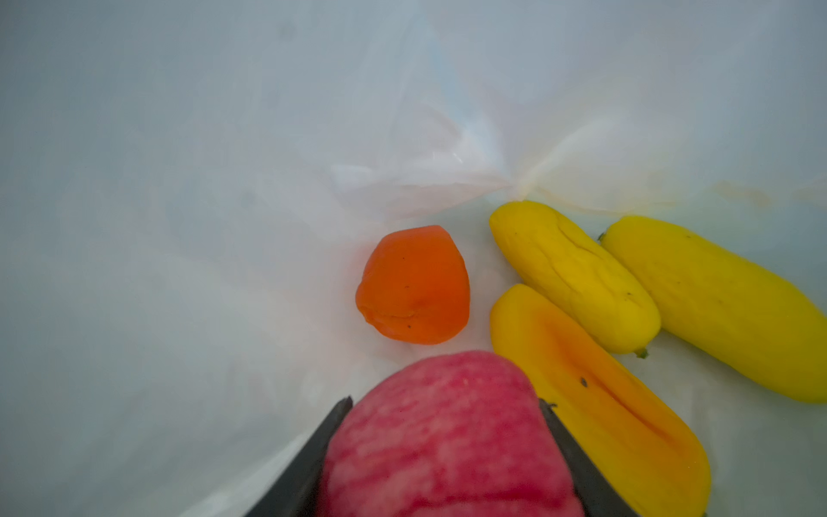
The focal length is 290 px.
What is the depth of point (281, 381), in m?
0.21
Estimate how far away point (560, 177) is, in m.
0.26
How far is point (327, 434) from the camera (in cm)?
7.3
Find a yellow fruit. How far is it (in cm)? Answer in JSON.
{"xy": [730, 307], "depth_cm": 15.7}
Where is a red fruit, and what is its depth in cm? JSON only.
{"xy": [397, 465], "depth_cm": 6.3}
